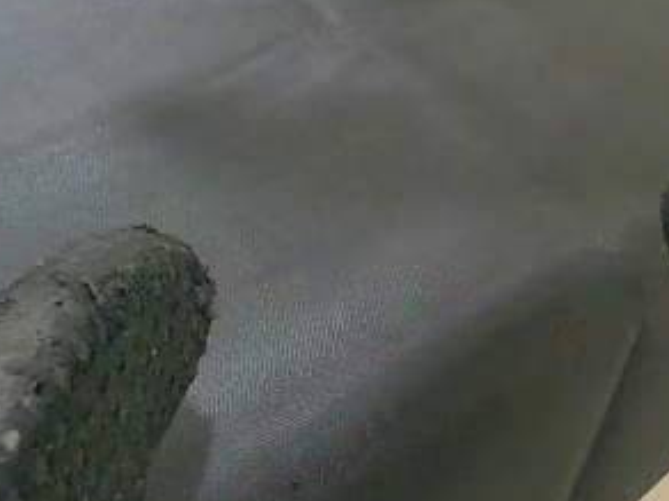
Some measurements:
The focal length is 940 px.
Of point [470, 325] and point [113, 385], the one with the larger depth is point [470, 325].
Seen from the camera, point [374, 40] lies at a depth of 186 mm.
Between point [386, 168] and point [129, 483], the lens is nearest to point [129, 483].
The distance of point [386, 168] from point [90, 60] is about 58 mm.
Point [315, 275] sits 146 mm from the camera.
